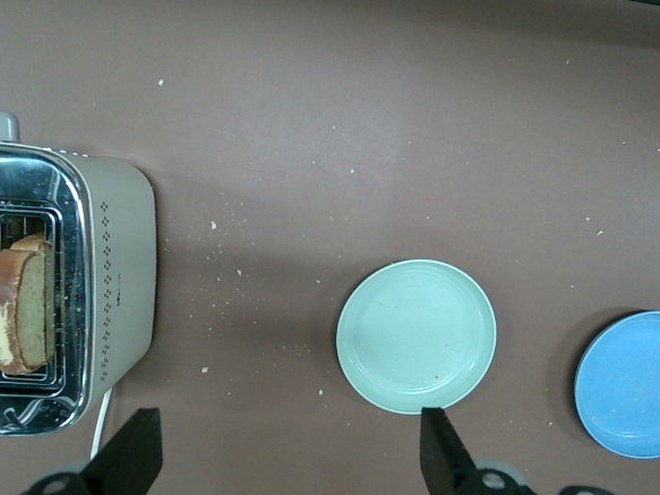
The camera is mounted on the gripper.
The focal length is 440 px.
Input: Is the surface at (126, 201) farther from the camera than the surface at (460, 105), or is it the other way around? Reply in plain English.
Output: The more distant is the surface at (460, 105).
Input: Tell me how far into the scene the surface at (605, 1) sits, measured from the camera. A rough figure will do. Reply in plain English.
Output: Somewhere near 21 in.
Input: From the camera, how far is the surface at (320, 230)? A rough figure will do. Reply in plain English.
Output: Roughly 21 in.
Input: In this photo, does the surface at (388, 378) lie less than 30 in from the point the shot was taken from?
Output: Yep
Input: dist the surface at (126, 201) to the surface at (359, 463)? A rough figure will do. Reply in plain English.
Output: I'd say 17 in.
Input: How far is the surface at (359, 463) from me, looking through this camera? A rough figure will do. Reply in plain English.
Output: Roughly 23 in from the viewpoint.
Input: How far away from the viewer does the surface at (314, 54) sit? A rough figure will do. Reply in plain English.
Output: Looks like 20 in.
